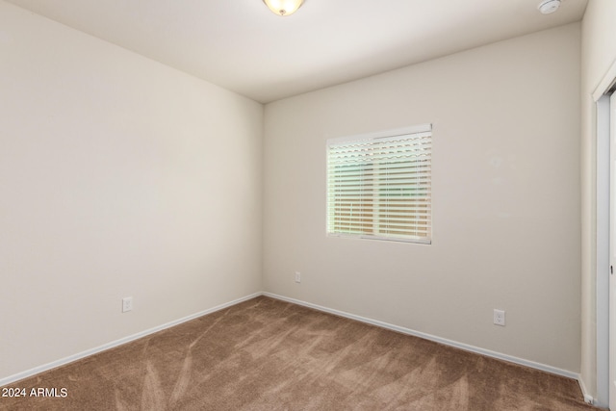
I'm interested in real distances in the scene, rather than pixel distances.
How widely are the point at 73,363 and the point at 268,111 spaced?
11.1 feet

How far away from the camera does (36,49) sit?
225cm

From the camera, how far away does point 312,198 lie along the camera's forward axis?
3.73 meters

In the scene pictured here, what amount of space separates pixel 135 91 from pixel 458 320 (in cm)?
363

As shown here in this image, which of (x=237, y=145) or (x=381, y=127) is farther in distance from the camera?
(x=237, y=145)

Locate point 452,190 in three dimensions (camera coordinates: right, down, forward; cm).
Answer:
(131, -14, 274)

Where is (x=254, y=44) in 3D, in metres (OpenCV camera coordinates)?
(-0.47, -1.40, 2.64)

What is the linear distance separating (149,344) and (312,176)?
2408 mm

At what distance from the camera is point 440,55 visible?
277 cm

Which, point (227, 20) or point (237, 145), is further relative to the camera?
point (237, 145)

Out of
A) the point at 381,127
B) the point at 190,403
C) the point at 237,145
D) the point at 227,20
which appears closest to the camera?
the point at 190,403

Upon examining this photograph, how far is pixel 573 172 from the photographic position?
2.25m

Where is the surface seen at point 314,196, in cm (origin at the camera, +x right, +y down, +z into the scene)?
(8, -11, 372)

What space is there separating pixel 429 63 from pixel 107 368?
3.79m

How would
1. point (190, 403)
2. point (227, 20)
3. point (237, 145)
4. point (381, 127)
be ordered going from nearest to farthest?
point (190, 403)
point (227, 20)
point (381, 127)
point (237, 145)

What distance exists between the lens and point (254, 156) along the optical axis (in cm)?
411

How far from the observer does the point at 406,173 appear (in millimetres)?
3033

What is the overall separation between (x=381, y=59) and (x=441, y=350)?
8.90ft

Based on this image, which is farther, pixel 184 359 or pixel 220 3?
pixel 184 359

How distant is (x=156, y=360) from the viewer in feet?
8.07

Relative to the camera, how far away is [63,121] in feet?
7.82

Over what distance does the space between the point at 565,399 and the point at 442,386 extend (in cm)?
76

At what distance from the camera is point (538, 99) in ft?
7.77
